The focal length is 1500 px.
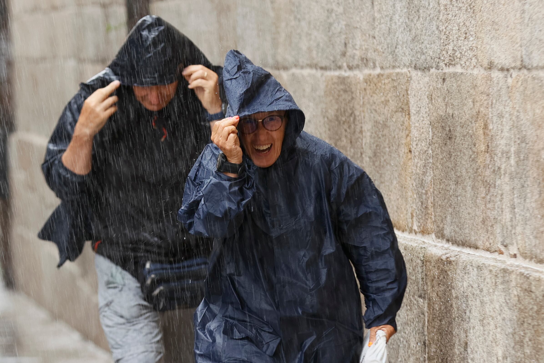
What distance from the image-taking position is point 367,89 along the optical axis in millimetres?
9414

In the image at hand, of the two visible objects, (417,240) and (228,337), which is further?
(417,240)

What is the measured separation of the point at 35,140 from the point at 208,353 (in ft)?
36.1

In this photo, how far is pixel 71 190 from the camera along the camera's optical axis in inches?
340

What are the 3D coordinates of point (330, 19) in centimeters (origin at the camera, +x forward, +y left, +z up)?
(1014, -40, 109)

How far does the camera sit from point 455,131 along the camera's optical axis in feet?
25.4

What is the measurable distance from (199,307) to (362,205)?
3.21 feet

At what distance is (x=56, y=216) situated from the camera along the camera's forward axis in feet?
29.7

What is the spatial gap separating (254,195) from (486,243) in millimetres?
1374

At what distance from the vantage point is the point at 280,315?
666 centimetres

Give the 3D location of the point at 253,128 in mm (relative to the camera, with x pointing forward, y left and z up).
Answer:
(6457, 81, 228)

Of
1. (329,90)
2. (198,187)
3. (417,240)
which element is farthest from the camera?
(329,90)

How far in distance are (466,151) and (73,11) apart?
9045 millimetres

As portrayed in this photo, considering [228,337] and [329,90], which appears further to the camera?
[329,90]

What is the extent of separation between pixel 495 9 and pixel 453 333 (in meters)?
1.85

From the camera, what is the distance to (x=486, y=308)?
24.3ft

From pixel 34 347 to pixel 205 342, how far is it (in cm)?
821

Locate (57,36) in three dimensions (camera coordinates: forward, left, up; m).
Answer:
(16.55, 2.37, 1.60)

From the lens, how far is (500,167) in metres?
7.14

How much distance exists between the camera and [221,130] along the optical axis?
626 centimetres

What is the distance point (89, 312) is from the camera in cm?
1553

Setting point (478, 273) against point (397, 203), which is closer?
point (478, 273)

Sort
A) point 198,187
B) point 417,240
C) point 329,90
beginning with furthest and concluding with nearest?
point 329,90
point 417,240
point 198,187
